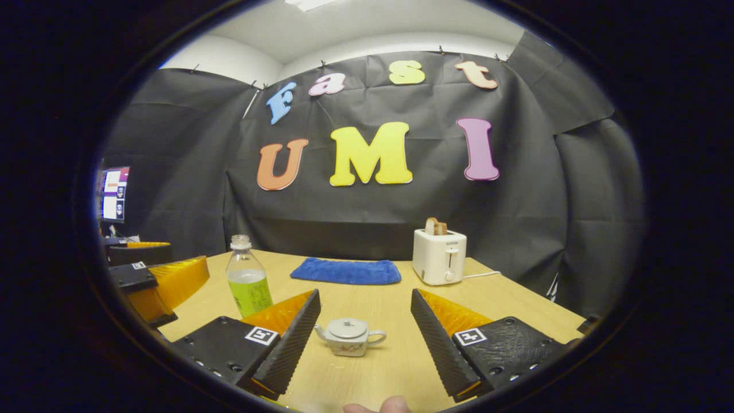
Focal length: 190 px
[request] the depth at the teapot at [348, 336]?
(A) 186 millimetres (B) 348 millimetres (C) 100 millimetres (D) 53 millimetres
[reply] (A)
[request] the depth at pixel [312, 272]?
(A) 552 millimetres (B) 56 millimetres (C) 258 millimetres (D) 120 millimetres
[reply] (A)
[request] the depth at pixel [296, 196]?
(A) 159 millimetres (B) 469 millimetres (C) 806 millimetres (D) 273 millimetres
[reply] (C)
[request] the depth at pixel [383, 290]?
(A) 306 millimetres (B) 466 millimetres
[reply] (B)
[request] the depth at pixel [401, 256]?
(A) 3240 millimetres (B) 1523 millimetres (C) 716 millimetres (D) 337 millimetres
[reply] (C)
[request] the depth at pixel [469, 90]?
(A) 612 millimetres (B) 1242 millimetres
[reply] (A)
